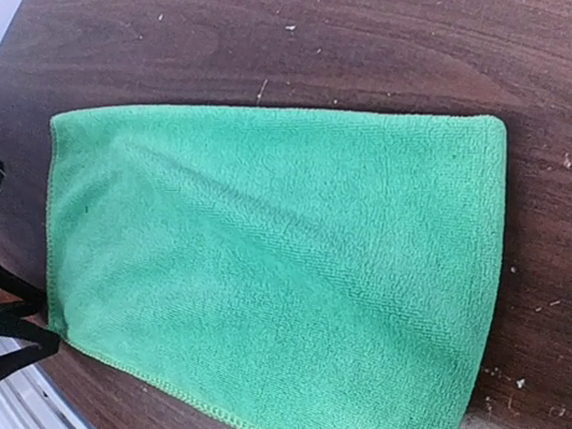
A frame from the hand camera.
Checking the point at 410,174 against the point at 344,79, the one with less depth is the point at 410,174.
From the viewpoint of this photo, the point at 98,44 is 32.2 cm away.
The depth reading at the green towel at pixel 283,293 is 18.4 cm.
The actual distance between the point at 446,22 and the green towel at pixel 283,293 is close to 15.3 cm.
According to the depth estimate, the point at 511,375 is 14.5 cm from the camera.
